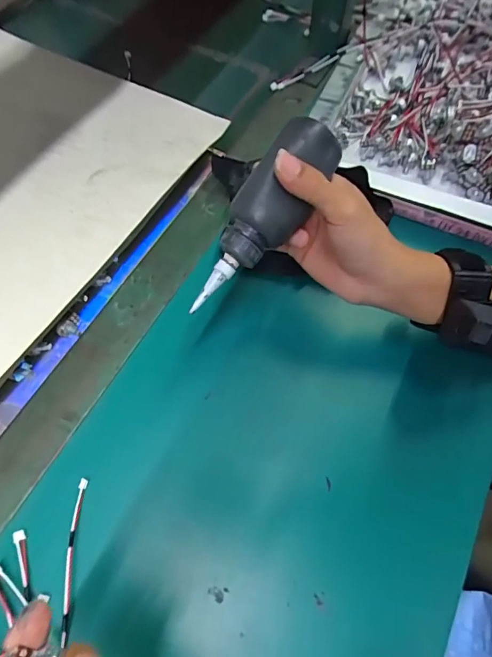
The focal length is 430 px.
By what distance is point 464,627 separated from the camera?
32.1 centimetres

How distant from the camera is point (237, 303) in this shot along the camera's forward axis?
1.306ft

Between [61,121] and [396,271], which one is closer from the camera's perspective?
[396,271]

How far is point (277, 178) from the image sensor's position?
274mm

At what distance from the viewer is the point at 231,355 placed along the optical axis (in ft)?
1.271

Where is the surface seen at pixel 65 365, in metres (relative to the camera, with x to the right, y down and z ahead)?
(-0.156, 0.032, 0.370)

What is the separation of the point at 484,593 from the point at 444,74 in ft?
1.833

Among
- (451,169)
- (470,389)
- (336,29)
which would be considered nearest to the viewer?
(470,389)

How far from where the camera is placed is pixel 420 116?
1.553ft

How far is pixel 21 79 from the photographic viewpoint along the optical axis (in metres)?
0.472

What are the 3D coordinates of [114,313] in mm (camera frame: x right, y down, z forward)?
(-120, -14, 392)

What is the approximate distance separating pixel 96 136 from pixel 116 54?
1.052 ft

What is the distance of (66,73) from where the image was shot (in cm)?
47.9

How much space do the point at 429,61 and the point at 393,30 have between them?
0.071 metres

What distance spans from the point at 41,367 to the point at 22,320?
4.4 centimetres

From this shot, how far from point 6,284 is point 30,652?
0.272m

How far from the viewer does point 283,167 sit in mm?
266

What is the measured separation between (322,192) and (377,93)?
314mm

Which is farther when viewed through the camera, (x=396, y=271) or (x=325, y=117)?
(x=325, y=117)

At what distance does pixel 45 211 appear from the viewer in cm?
39.4

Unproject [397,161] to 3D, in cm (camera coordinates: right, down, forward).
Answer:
(16.3, -18.0, 46.3)

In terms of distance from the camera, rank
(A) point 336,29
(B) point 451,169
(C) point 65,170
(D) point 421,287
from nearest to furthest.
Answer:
(D) point 421,287 < (C) point 65,170 < (B) point 451,169 < (A) point 336,29

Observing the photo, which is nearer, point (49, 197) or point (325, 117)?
point (49, 197)
